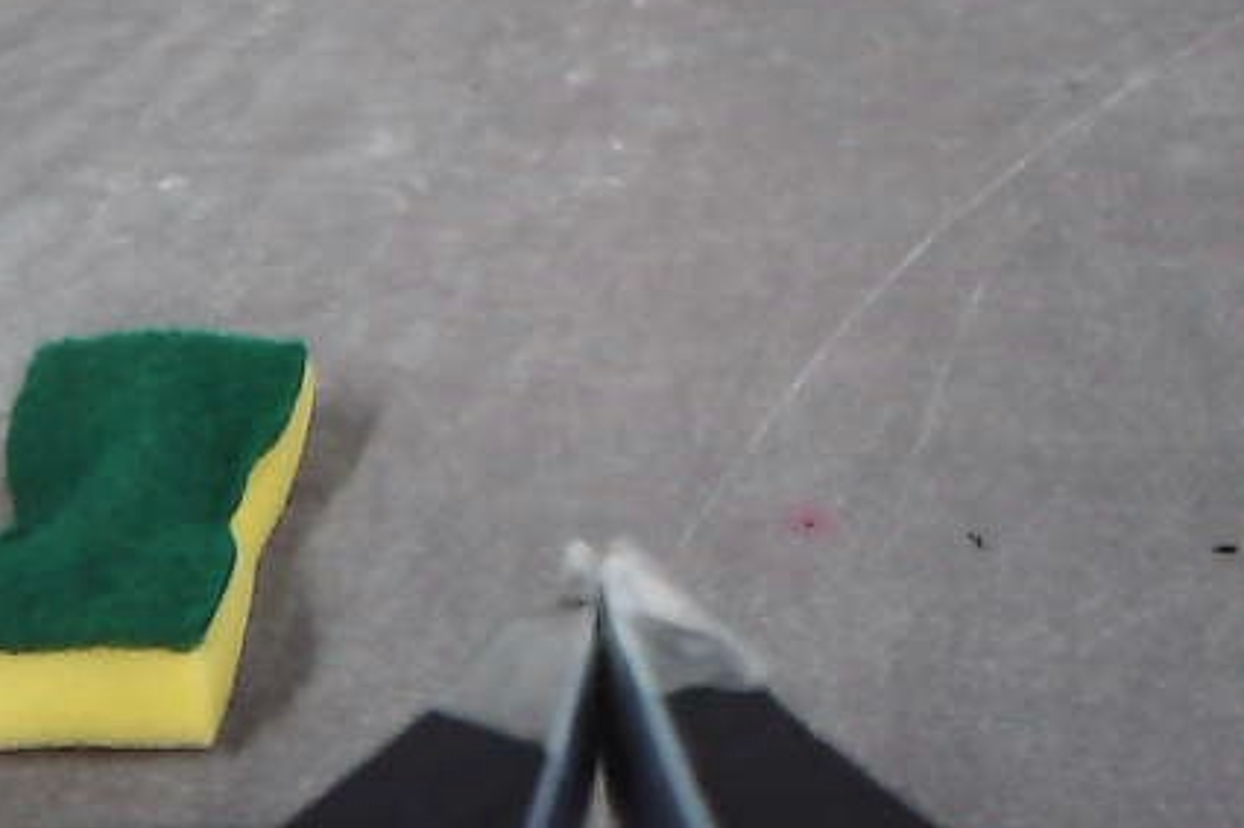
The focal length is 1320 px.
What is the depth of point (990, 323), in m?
0.372
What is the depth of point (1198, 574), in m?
0.290
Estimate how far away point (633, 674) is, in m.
0.104
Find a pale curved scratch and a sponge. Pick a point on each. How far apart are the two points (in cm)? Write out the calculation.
Pale curved scratch: at (1090, 115), depth ≈ 47.5 cm
Sponge: at (89, 627), depth ≈ 25.1 cm
Gap across the image ≈ 30.3 cm
Depth gap = 47.5 − 25.1 = 22.4 cm
Total distance = √(gap across the image² + depth gap²) = √(30.3² + 22.4²) = 37.7 cm
